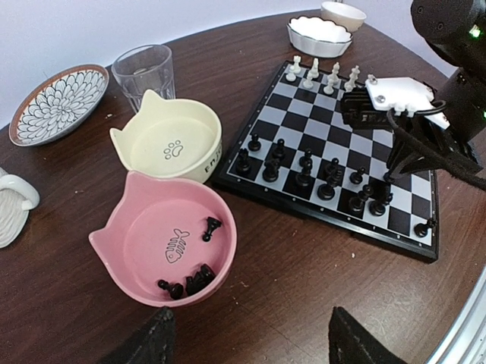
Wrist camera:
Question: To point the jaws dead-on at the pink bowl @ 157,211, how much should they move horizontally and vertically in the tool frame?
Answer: The gripper should go 103 mm to the left and 44 mm down.

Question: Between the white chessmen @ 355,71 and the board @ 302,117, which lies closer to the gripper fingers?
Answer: Should be the board.

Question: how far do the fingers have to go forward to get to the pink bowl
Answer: Something like 165 mm.

